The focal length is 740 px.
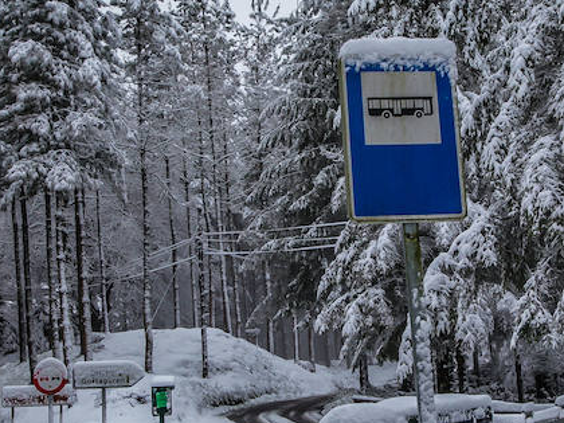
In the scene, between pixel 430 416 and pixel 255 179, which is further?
pixel 255 179

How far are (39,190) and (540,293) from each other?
17490mm

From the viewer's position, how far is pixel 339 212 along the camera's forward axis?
23542 mm

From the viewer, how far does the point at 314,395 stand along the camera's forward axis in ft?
110

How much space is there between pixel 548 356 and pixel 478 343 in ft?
29.0

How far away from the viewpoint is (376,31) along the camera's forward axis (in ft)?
58.3

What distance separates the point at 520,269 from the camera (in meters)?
16.0

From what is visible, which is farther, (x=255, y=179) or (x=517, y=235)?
(x=255, y=179)

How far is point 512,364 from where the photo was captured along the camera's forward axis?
25.6 metres

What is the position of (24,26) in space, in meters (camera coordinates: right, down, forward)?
(-8.49, -6.18, 25.64)

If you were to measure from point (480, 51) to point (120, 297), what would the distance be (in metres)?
36.3

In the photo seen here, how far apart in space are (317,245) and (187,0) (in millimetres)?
17531

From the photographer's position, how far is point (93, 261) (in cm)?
3844

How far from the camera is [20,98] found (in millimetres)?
24634

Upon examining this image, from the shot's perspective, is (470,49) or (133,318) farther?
(133,318)

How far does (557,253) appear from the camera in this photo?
44.1 ft

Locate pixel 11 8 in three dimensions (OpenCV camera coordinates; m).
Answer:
(-8.96, -6.78, 25.76)

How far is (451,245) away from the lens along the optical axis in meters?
14.7

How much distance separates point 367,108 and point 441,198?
0.73 m

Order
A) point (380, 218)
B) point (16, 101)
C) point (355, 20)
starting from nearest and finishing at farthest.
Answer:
1. point (380, 218)
2. point (355, 20)
3. point (16, 101)

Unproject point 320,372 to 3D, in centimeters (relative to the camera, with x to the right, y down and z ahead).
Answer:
(214, 878, 4035)

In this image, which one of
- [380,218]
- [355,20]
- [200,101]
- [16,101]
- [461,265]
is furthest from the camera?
[200,101]

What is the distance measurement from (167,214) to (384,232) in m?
29.5
